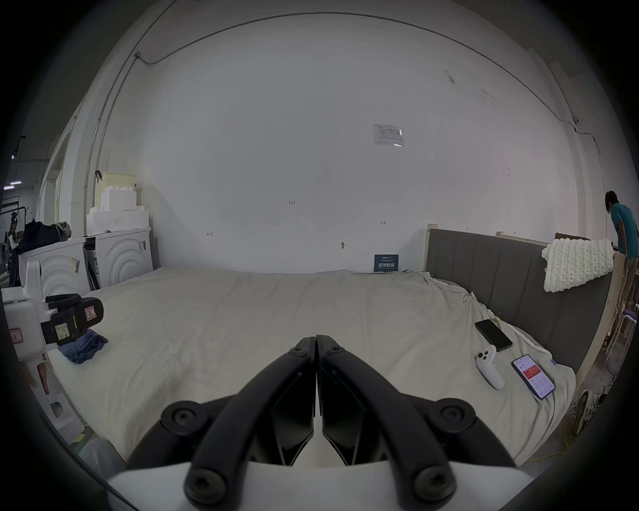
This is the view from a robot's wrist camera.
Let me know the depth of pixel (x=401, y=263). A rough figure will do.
125 centimeters

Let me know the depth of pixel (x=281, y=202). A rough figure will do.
121 centimeters

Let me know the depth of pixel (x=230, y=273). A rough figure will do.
115 centimeters

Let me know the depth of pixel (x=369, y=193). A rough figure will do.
118 centimeters

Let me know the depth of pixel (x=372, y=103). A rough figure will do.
104 centimeters

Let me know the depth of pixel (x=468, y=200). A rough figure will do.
115 centimeters

